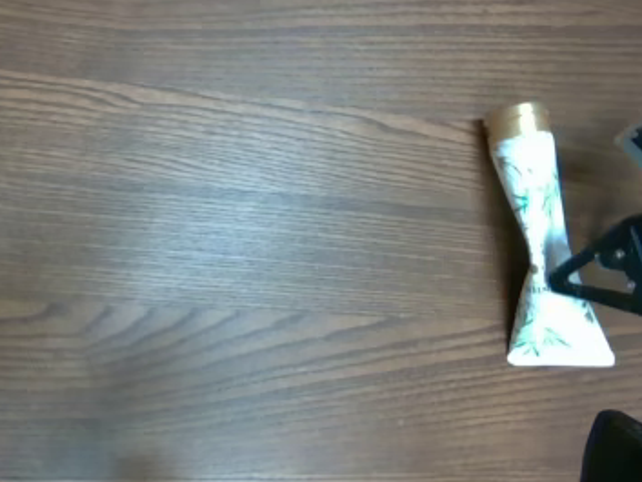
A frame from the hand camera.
does the surface at (x=188, y=130) sit further than 98 centimetres away from the lens
Nope.
does the surface at (x=506, y=26) sit further than 70 centimetres away from the lens
Nope.
does the surface at (x=462, y=448) sit further than 20 centimetres away from the lens
Yep.
does the surface at (x=573, y=386) sit further than 32 centimetres away from the lens
Yep.
does the surface at (x=95, y=322) sit further than 94 centimetres away from the lens
Nope.
does the surface at (x=371, y=330) sit further than 90 centimetres away from the lens
Nope.
Report the depth value at the surface at (x=561, y=466). In centimetres, please.
About 51.7 centimetres.
